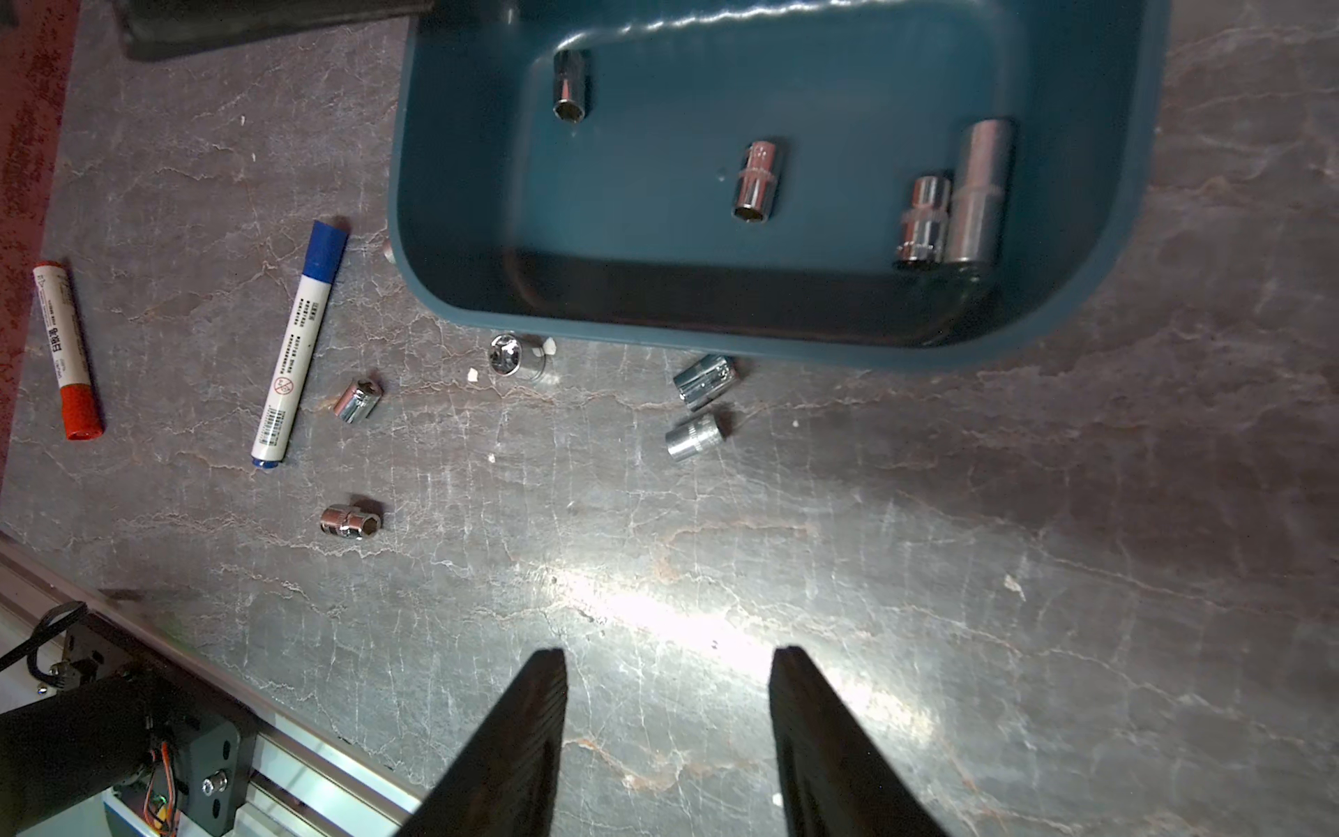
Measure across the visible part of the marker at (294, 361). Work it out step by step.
Physical span ≈ 14.4 cm
Opposite edges: (265, 469), (331, 226)
Apparent span = √((331 - 265)² + (469 - 226)²) = 252 px
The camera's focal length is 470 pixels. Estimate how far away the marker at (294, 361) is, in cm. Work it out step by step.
Distance from the camera = focal length × physical span / apparent span = 470 × 14.4 / 252 = 26.9 cm
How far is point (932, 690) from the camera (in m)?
0.18
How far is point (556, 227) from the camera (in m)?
0.24
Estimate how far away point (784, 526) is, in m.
0.20
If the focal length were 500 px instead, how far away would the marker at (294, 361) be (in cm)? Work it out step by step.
Distance from the camera = focal length × physical span / apparent span = 500 × 14.4 / 252 = 28.6 cm
